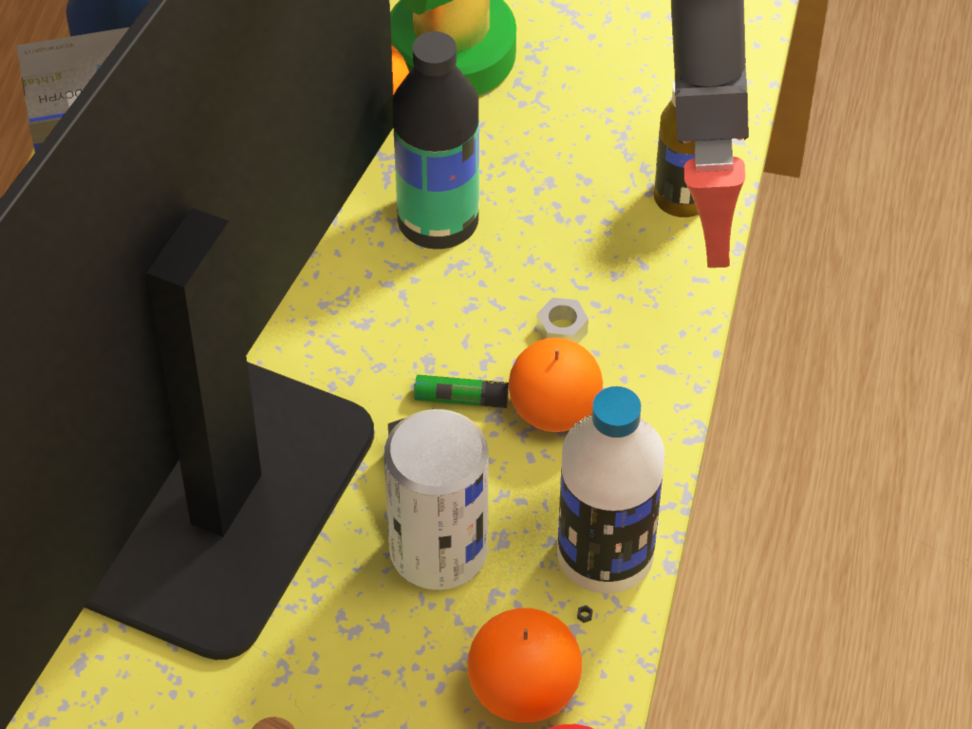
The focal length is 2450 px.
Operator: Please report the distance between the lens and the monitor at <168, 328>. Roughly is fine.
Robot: Approx. 1.5 meters
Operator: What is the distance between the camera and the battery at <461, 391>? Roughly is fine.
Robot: Approx. 1.7 meters
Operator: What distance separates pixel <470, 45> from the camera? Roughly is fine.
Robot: Approx. 1.9 meters
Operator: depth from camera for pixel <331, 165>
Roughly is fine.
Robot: Approx. 1.7 meters
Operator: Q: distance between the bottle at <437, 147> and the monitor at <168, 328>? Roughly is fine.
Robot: Approx. 0.3 meters
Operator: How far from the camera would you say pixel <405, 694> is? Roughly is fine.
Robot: Approx. 1.6 meters
